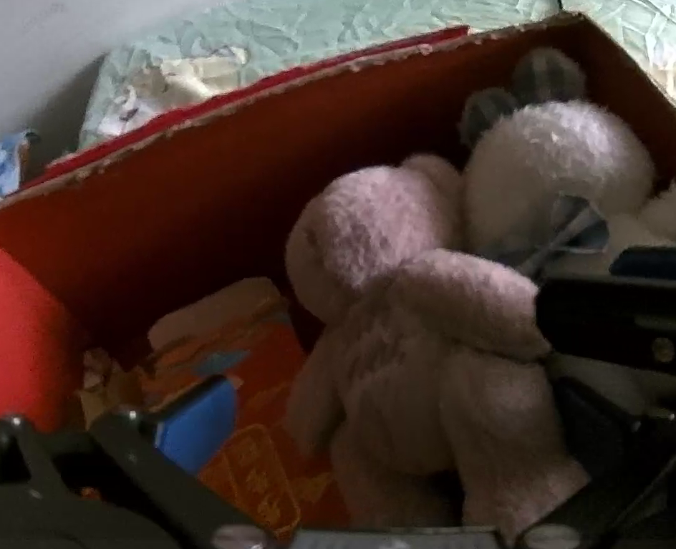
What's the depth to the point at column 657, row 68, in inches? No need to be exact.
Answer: 13 in
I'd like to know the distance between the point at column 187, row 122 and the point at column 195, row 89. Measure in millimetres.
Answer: 251 mm
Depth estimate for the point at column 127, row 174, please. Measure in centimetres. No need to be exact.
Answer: 21 cm
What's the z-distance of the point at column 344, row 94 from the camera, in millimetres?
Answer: 199 mm
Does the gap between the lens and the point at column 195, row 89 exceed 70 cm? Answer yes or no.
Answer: No
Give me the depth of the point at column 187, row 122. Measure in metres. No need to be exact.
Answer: 0.20 m
